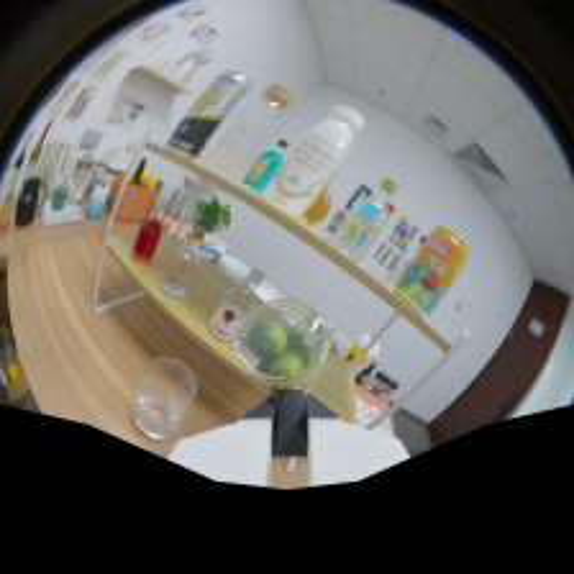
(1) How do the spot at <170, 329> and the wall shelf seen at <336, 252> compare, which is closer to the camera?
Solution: the wall shelf seen at <336, 252>
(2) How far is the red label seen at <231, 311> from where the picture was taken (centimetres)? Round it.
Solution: 25 centimetres
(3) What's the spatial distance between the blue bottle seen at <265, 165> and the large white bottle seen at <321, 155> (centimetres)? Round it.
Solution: 15 centimetres
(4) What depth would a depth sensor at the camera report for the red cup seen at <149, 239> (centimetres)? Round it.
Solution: 27 centimetres
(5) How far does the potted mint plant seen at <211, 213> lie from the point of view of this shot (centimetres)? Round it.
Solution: 139 centimetres
